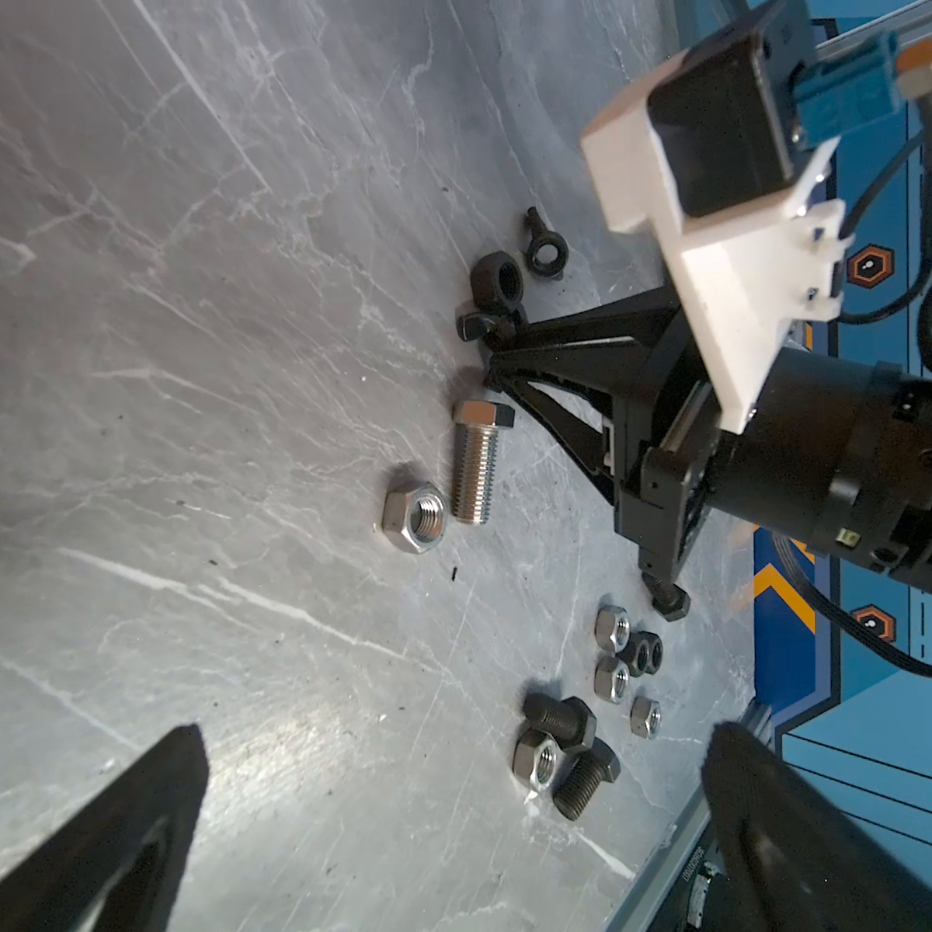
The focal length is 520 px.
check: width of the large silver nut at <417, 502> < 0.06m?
yep
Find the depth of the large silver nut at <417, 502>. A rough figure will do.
about 20cm
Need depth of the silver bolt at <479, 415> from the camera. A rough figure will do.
about 22cm
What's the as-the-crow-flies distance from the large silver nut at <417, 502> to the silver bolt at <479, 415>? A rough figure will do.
about 4cm
